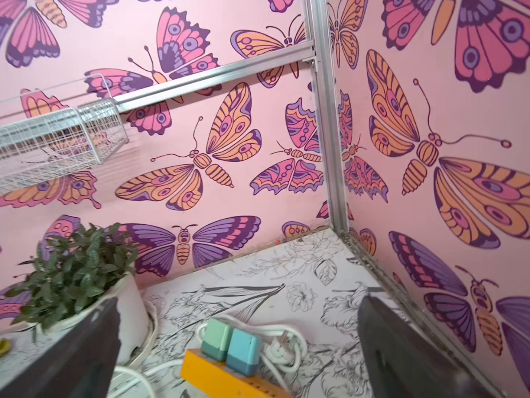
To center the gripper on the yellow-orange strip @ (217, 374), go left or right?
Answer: left
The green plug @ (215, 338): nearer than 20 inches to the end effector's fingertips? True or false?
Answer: true
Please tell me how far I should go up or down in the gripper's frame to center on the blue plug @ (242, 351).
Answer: down by 292 millimetres
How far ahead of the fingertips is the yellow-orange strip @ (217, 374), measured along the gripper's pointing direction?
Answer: 126 millimetres
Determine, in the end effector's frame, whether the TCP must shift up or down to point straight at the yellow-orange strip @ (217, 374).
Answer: down
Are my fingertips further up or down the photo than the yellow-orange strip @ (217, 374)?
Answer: up
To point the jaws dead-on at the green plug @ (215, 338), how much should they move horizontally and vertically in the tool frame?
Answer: left by 37 millimetres, then down by 303 millimetres
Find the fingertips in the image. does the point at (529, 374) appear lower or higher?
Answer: lower
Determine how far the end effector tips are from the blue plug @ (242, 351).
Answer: 329 millimetres
